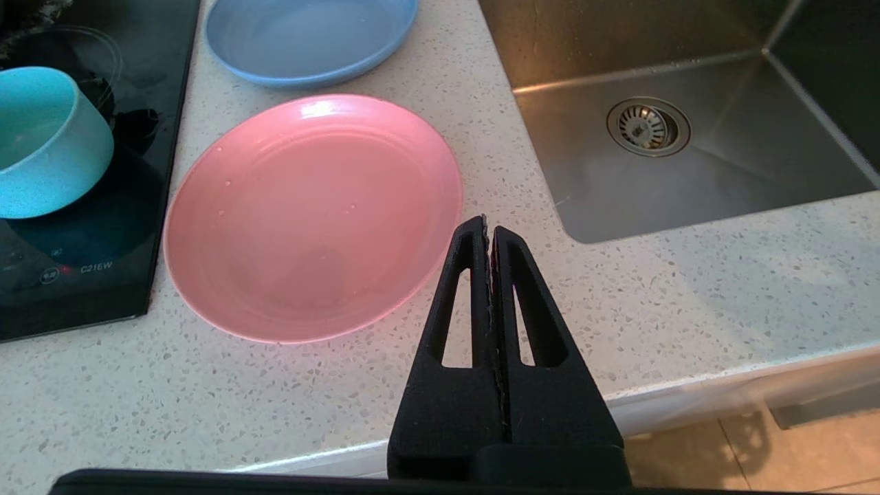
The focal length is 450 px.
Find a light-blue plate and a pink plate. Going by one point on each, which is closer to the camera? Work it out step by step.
Light-blue plate: at (310, 34), depth: about 42.5 cm
Pink plate: at (313, 216), depth: about 31.3 cm
Comparison: 31.3 < 42.5
Closer to the camera: pink plate
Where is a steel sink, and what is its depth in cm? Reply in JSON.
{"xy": [722, 185], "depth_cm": 56.6}
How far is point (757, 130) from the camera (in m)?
0.614
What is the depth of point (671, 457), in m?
0.944
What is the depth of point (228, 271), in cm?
28.6
